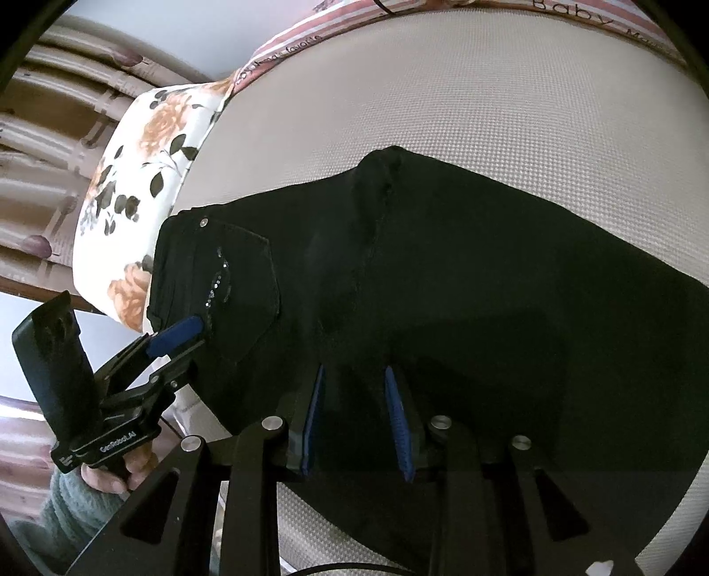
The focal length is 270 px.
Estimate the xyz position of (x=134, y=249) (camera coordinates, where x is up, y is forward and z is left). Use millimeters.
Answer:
(105, 423, 451)

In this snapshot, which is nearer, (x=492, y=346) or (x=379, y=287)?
(x=492, y=346)

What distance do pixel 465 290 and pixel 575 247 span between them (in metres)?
0.066

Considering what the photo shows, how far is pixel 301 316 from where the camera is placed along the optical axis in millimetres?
186

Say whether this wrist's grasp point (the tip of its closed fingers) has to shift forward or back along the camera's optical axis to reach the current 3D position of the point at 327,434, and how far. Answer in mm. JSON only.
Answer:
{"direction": "forward", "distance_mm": 29}

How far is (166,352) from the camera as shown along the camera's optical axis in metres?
0.194

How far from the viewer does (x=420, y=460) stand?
0.226 feet

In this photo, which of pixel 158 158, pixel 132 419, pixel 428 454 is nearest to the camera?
pixel 428 454

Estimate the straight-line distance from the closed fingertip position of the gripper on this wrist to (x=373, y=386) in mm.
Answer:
26

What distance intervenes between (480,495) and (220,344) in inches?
9.12

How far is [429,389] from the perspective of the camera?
0.133 m

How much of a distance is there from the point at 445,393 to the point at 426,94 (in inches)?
8.53

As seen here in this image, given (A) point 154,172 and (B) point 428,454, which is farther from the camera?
(A) point 154,172

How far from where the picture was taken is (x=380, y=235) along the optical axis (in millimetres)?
162

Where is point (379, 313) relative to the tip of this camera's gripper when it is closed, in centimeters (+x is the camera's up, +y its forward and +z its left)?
(2.9, 2.7, -1.3)

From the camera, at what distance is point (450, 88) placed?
0.517 ft

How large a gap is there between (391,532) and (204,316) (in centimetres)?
23.6

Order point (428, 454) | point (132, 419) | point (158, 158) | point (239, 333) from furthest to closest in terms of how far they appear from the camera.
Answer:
point (158, 158)
point (239, 333)
point (132, 419)
point (428, 454)

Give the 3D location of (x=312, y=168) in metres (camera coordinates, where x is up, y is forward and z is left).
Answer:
(0.116, 0.219, 0.037)

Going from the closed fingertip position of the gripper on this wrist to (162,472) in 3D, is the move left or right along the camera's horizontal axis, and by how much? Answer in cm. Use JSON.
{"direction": "left", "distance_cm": 5.7}

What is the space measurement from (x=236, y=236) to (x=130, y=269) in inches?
16.39

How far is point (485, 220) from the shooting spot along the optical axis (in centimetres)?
13.0

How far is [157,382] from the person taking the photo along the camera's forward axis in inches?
5.15

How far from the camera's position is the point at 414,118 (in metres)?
0.171

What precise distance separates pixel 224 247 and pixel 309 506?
0.228 meters

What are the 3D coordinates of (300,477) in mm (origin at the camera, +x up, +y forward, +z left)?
(-52, 67, 16)
